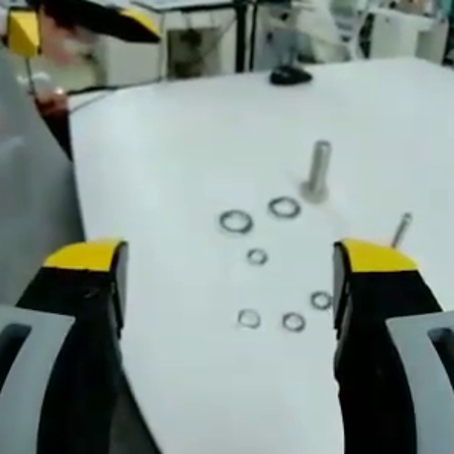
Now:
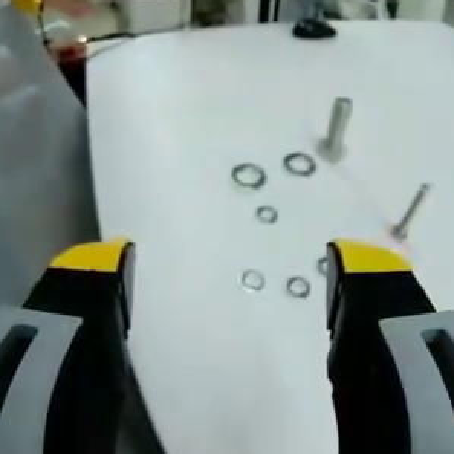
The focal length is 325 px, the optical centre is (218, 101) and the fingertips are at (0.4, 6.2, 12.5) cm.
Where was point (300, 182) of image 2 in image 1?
[286, 224]
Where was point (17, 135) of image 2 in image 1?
[5, 185]
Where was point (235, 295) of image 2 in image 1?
[232, 333]
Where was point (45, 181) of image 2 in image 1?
[32, 231]
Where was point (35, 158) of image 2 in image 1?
[23, 209]
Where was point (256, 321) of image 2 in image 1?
[254, 356]
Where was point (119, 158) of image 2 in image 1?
[108, 208]
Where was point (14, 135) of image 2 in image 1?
[3, 185]
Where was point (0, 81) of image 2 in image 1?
out of view
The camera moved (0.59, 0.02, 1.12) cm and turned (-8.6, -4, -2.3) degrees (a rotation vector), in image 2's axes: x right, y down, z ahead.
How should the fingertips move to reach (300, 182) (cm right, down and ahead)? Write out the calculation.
Match in image 1: (286, 224)
Lens distortion: too large to triangulate
Depth by eye ≈ 30.1 cm
Right of the camera ≈ 8.0 cm
Down from the camera ≈ 7.9 cm
From the fingertips = (right, down, depth) - fingertips = (8.0, 7.9, 30.1) - (0.4, 6.2, 12.5) = (7.6, 1.7, 17.6) cm
Between the fingers? no
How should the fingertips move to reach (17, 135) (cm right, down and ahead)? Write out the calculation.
Match in image 1: (5, 185)
Lens distortion: too large to triangulate
Depth by eye ≈ 25.5 cm
Right of the camera ≈ -18.3 cm
Down from the camera ≈ 3.1 cm
From the fingertips = (right, down, depth) - fingertips = (-18.3, 3.1, 25.5) - (0.4, 6.2, 12.5) = (-18.7, -3.1, 13.0) cm
Between the fingers? no
